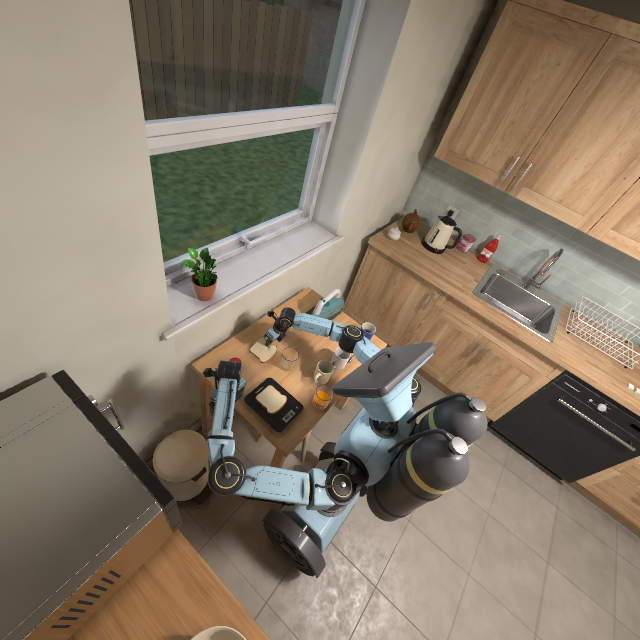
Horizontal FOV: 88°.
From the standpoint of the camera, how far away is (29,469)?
0.742 meters

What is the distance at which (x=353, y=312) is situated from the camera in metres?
2.765

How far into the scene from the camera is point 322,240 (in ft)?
6.253

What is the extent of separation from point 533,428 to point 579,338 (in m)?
0.670

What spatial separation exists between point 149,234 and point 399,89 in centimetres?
133.8

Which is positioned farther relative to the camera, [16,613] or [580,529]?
[580,529]

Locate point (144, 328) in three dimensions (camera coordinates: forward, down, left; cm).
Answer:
(115.4, 3.0, 61.5)

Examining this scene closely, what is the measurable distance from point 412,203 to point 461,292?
929 millimetres

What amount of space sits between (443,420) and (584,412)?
1.634 m

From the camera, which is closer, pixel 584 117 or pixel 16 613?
pixel 16 613

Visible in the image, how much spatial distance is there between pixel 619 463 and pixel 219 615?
2.369m

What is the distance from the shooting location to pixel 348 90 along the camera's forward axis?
1519 millimetres

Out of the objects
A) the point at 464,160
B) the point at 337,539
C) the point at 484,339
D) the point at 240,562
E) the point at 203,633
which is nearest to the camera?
the point at 203,633

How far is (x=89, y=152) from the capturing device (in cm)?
70.2

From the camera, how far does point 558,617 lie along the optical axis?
182.1 cm

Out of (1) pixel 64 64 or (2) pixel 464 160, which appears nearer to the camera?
(1) pixel 64 64

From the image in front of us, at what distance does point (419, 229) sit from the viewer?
253.2 centimetres

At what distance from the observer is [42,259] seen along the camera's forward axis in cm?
75.5

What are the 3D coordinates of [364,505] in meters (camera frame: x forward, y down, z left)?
(1.970, 1.109, -0.266)

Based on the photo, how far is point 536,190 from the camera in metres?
1.834

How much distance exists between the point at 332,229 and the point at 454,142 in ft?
2.932

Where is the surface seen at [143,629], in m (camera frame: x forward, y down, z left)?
(0.819, 0.769, 0.439)

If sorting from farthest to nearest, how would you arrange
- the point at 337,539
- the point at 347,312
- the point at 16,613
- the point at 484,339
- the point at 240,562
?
1. the point at 347,312
2. the point at 484,339
3. the point at 337,539
4. the point at 240,562
5. the point at 16,613
